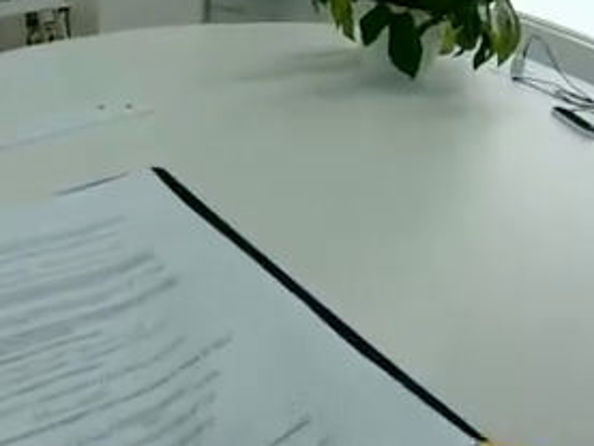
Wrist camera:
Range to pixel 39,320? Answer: 18.9 cm
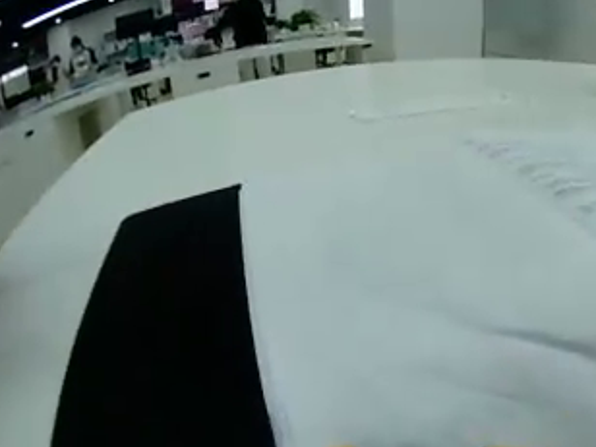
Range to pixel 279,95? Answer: 73.7 cm
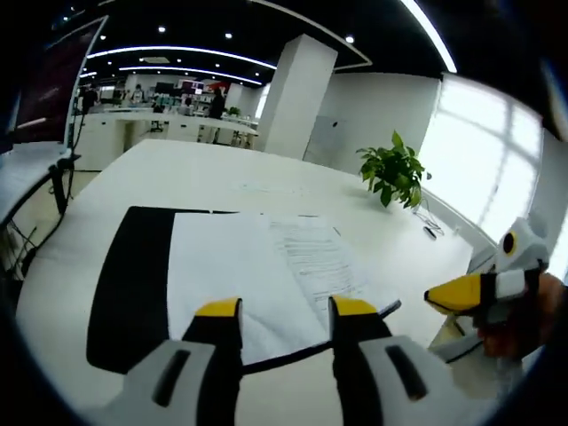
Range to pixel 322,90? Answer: 258.8 cm
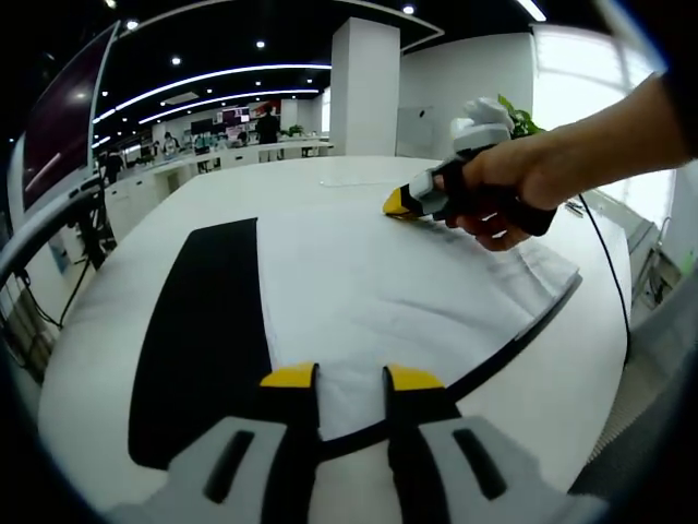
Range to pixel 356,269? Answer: 20.5 cm
